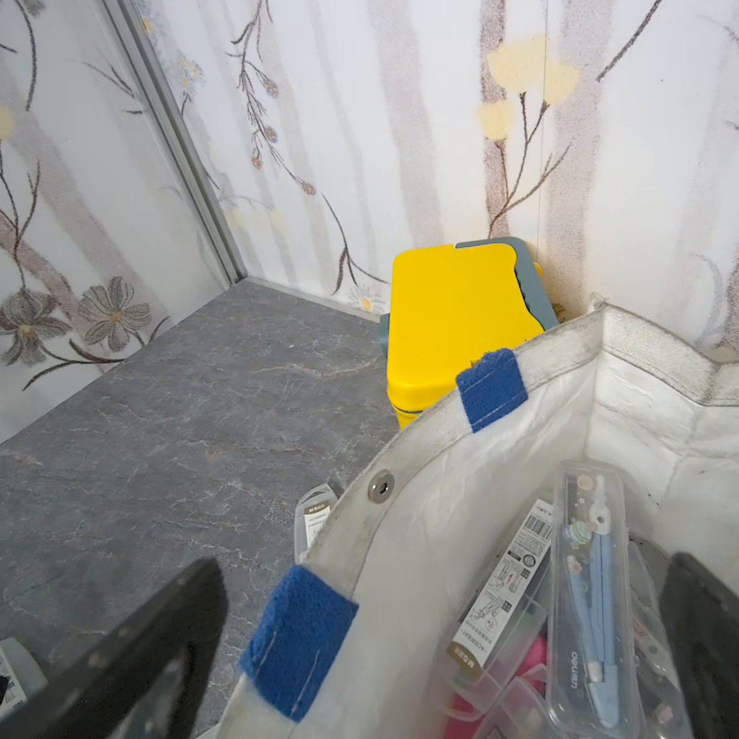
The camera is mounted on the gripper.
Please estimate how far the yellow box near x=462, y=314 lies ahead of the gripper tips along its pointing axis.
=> 332mm.
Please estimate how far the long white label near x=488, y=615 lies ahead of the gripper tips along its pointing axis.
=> 110mm.
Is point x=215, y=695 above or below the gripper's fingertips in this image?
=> Below.
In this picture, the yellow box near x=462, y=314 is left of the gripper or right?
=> Right.
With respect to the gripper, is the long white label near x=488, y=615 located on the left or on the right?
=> Right.
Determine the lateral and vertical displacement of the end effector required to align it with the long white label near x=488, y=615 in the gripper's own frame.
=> 32mm right, 179mm down.
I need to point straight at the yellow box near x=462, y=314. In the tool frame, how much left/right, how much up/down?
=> 25mm right, 85mm down.
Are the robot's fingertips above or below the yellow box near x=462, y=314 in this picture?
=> Below.
